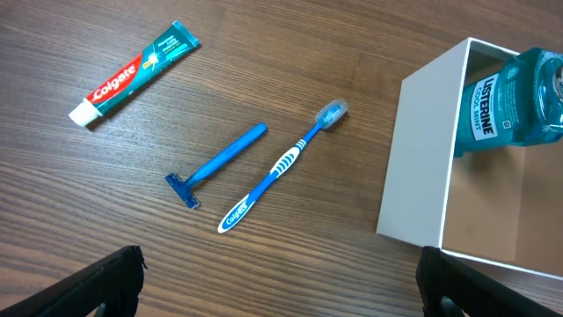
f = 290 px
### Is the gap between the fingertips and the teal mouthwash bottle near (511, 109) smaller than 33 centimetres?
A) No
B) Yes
B)

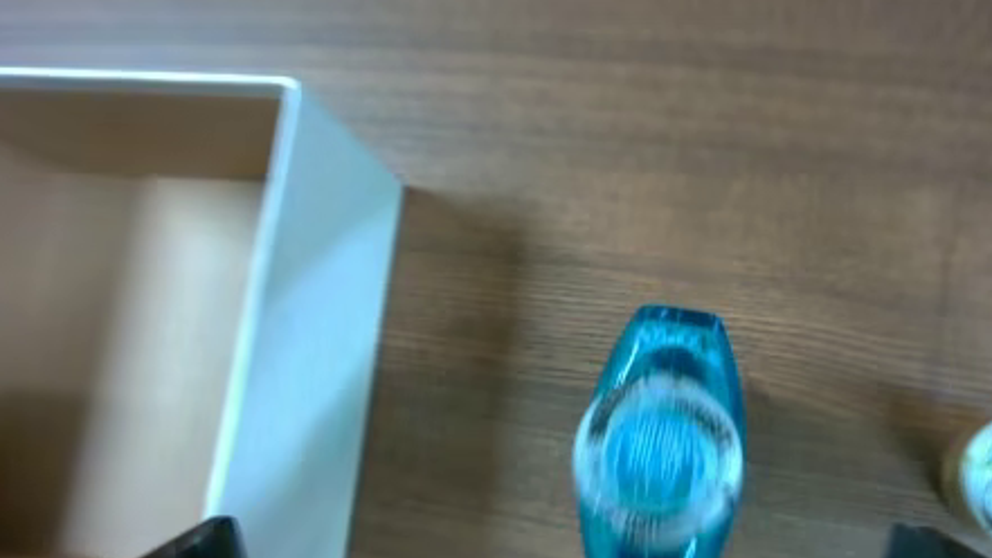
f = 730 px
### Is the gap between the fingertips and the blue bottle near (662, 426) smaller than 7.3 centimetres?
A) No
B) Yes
B)

